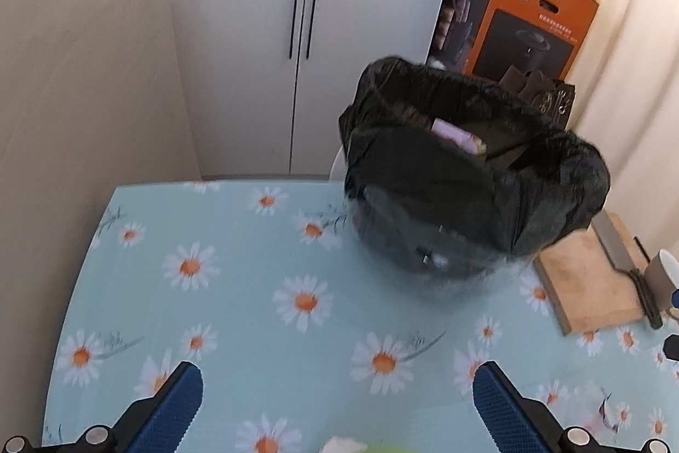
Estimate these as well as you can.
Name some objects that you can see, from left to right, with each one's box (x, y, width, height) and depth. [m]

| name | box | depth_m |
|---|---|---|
| black bag | [339, 57, 271, 220] | 0.241 |
| wooden cutting board | [535, 212, 112, 122] | 0.387 |

